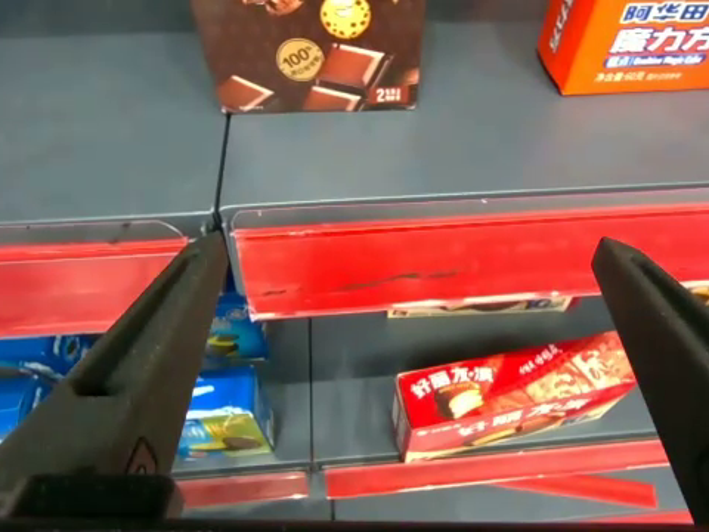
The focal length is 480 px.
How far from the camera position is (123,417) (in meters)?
0.074

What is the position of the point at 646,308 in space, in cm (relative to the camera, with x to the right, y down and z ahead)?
(6.1, 0.9, 9.8)

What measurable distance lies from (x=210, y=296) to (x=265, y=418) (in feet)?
1.335

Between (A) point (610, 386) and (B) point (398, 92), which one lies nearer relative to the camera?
(B) point (398, 92)

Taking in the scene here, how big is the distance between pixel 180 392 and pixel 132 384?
18 mm

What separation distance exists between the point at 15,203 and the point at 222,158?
0.083m

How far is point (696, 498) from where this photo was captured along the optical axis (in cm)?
8.2

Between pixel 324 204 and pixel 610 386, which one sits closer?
pixel 324 204

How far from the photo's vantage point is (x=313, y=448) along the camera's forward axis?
529mm

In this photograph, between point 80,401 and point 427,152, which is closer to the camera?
point 80,401

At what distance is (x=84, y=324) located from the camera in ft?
0.686

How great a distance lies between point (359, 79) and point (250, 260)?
0.093m

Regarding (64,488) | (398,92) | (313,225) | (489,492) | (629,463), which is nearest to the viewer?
(64,488)

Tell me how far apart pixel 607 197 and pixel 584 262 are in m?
0.029

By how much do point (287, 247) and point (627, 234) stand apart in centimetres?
14.0

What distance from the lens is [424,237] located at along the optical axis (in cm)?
19.0

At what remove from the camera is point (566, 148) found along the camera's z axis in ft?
0.674

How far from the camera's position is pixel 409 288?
203 mm

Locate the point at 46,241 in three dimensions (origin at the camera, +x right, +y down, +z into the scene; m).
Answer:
(-0.120, -0.010, 0.194)

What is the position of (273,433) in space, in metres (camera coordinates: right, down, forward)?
(-0.089, 0.186, 0.539)

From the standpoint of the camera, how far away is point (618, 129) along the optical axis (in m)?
0.212

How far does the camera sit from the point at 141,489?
0.200 feet

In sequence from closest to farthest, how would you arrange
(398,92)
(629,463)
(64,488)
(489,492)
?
(64,488)
(398,92)
(629,463)
(489,492)
